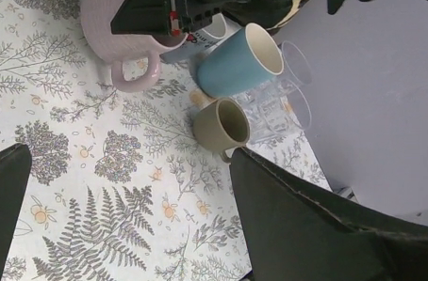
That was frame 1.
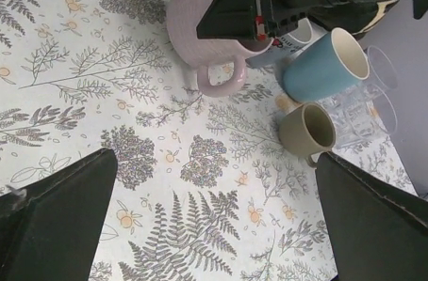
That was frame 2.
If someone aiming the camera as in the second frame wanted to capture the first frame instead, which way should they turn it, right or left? Right
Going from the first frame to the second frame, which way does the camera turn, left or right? Left
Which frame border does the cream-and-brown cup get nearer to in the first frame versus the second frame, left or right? Left
